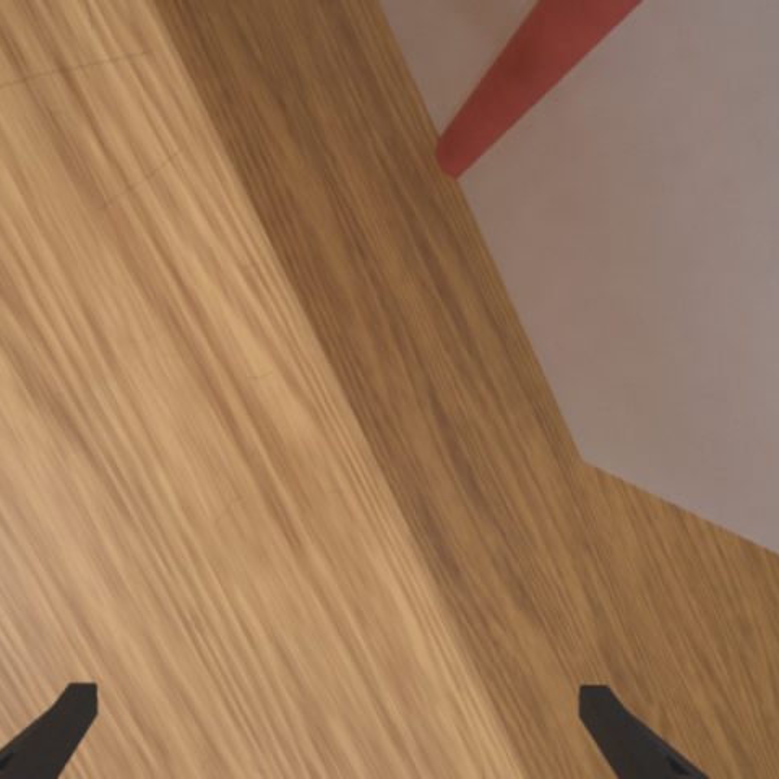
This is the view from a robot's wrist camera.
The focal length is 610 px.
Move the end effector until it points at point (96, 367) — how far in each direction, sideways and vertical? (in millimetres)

65 left and 70 up

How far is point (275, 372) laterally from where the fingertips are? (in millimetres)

17 left

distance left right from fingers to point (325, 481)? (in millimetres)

3 left

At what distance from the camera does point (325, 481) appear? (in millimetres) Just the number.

170

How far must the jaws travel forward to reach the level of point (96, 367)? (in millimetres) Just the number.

37

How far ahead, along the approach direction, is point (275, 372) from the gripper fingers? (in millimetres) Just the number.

40

